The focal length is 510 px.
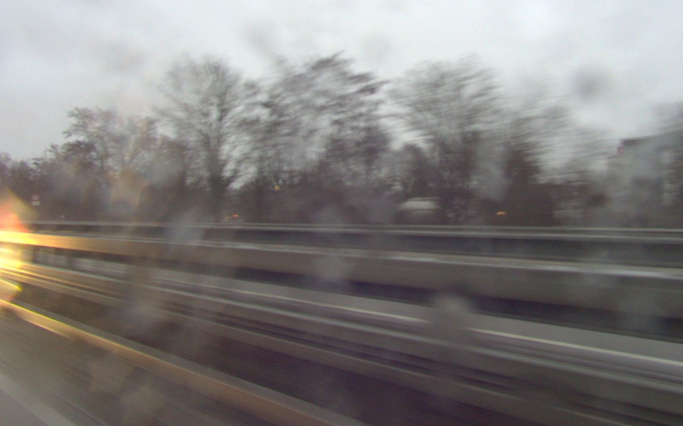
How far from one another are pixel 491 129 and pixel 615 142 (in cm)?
495

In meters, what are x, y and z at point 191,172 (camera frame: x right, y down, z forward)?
(-10.95, -2.89, 37.81)

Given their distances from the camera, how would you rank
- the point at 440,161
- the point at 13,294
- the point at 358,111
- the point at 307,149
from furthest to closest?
the point at 307,149
the point at 358,111
the point at 440,161
the point at 13,294

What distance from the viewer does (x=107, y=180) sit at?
154 feet

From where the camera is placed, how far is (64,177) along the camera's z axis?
54.4m

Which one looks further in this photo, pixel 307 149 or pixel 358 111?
pixel 307 149

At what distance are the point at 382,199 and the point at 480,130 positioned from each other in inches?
249

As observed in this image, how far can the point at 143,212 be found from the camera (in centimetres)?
4340

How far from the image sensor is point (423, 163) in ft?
79.7

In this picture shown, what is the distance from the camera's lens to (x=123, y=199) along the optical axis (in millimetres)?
47631

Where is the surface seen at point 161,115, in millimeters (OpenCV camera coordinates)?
(-11384, -6046, 32837)

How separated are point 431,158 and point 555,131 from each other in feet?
18.0

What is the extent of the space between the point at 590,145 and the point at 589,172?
4.06ft

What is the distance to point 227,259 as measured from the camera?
14847mm

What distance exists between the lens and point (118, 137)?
4532cm

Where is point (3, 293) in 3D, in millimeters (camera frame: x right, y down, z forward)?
(-5853, 1362, 9148)

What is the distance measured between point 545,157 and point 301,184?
20.8m

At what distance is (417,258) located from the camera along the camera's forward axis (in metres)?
4.56

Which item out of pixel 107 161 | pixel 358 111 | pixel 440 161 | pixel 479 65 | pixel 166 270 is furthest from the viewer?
pixel 107 161

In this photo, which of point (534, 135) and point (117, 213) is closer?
point (534, 135)

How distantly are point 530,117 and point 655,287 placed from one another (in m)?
19.6

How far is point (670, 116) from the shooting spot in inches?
1323

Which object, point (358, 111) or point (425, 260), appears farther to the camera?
point (358, 111)
